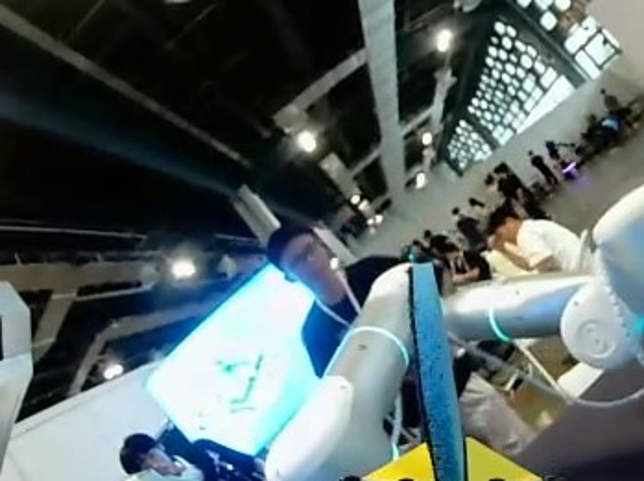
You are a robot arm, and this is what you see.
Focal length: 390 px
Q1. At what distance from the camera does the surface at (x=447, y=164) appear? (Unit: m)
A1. 7.491 m.

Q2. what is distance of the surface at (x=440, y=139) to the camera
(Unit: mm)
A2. Approximately 7651 mm.

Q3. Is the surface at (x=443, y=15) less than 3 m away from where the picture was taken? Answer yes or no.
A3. No.

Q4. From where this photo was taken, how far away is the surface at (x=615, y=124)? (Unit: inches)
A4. Roughly 217.1 in from the viewpoint.

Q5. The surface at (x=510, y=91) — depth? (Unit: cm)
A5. It's 686.6 cm away.

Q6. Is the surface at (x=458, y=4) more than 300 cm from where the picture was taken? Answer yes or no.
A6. Yes.

